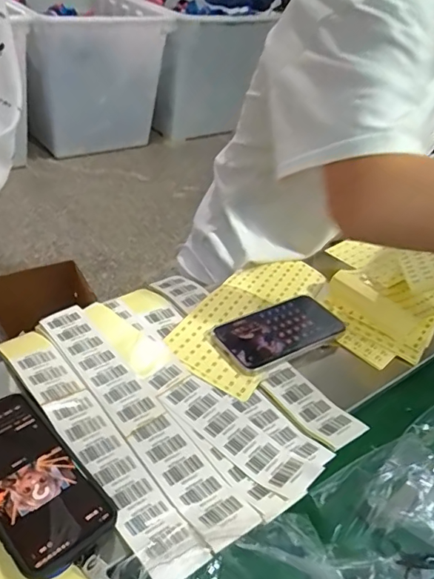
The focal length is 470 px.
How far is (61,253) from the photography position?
172.5 centimetres

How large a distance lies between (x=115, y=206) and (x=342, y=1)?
164.7 cm

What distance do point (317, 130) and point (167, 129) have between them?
2.19 m

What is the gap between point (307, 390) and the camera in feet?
1.67

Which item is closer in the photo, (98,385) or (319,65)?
(98,385)

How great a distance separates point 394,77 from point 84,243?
147.9cm

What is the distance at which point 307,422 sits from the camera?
47.9 centimetres

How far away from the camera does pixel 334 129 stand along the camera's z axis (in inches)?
19.38

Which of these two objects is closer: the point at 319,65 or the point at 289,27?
the point at 319,65

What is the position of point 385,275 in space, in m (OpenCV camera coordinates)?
(0.220, -0.014, 0.669)

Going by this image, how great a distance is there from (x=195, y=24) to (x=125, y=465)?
234.6cm

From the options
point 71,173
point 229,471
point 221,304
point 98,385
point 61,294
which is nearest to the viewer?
point 229,471

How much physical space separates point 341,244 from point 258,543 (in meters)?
0.50

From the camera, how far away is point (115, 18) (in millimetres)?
2427

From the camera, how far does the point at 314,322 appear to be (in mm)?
587

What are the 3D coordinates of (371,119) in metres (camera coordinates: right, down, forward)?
(0.136, -0.150, 0.467)

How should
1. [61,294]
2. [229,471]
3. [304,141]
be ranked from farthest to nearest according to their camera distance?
[61,294]
[304,141]
[229,471]

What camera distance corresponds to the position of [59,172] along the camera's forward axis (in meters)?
2.21

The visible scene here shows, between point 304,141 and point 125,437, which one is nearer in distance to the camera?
point 125,437

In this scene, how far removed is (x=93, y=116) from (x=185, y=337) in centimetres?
205.1

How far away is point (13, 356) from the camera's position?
0.46 meters

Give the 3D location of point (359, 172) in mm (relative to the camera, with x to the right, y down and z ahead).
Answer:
(127, -104, 468)

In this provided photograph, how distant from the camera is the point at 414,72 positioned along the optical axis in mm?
485
